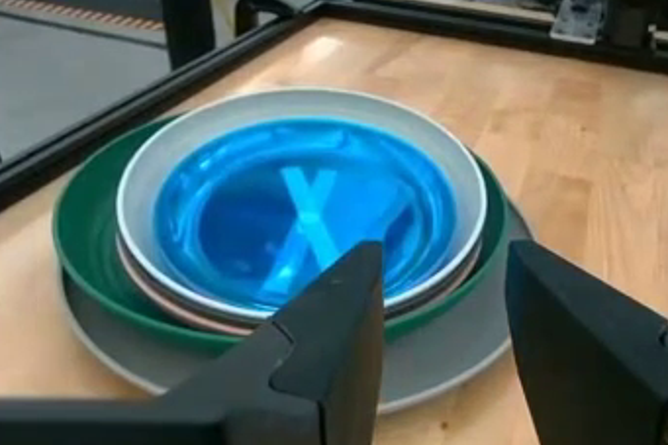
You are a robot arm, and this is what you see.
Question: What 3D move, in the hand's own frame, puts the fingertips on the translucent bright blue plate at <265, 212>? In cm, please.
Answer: Left 7.8 cm, down 8.6 cm, forward 22.3 cm.

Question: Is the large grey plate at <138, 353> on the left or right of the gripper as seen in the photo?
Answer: Left.

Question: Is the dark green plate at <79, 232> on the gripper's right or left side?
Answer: Left.

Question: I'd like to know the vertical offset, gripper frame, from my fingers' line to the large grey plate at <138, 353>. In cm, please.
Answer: Down 11.9 cm.

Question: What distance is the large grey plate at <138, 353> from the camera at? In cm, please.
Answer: 28.3 cm.

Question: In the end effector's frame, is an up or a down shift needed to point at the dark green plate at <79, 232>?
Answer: Down.

